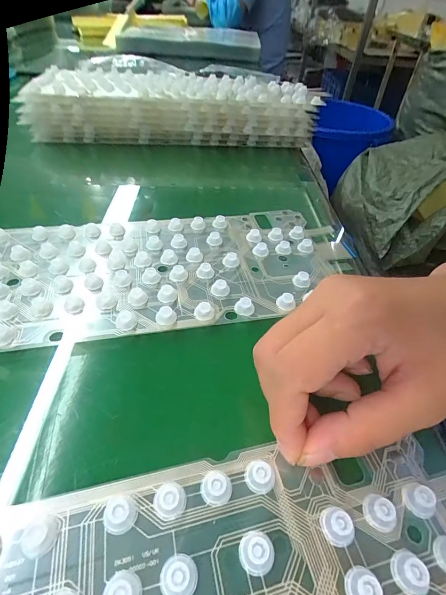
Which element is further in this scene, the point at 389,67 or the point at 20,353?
the point at 389,67

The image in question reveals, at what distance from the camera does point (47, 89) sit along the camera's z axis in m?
0.35

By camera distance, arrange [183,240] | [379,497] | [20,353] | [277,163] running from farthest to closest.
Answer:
[277,163] → [183,240] → [20,353] → [379,497]

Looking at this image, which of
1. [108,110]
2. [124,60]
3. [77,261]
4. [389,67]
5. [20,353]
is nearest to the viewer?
[20,353]

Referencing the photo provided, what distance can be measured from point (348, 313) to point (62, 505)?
133 mm

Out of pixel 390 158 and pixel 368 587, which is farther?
pixel 390 158

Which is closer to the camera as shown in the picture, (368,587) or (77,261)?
(368,587)

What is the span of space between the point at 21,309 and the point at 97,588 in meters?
0.15

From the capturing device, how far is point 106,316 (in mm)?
192

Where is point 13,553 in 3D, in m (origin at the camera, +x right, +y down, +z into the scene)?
(-0.074, 0.090, 0.110)

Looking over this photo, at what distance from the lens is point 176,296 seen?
20.8 centimetres

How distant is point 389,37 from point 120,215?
1.49 meters

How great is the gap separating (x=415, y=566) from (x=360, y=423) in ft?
0.16

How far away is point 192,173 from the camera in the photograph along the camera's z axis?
429mm

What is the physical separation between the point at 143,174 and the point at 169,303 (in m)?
0.29

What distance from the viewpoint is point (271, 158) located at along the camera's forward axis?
0.43 metres

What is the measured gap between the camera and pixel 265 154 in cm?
42.8

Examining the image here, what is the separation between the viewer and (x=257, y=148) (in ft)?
1.38

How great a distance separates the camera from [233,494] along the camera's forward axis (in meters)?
0.13

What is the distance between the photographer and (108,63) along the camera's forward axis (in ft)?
1.68

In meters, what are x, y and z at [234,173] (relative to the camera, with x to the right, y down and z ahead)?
(0.016, -0.173, 0.437)

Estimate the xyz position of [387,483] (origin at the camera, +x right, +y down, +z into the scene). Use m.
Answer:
(0.071, 0.080, 0.135)

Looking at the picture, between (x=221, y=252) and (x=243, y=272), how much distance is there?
1.10 inches
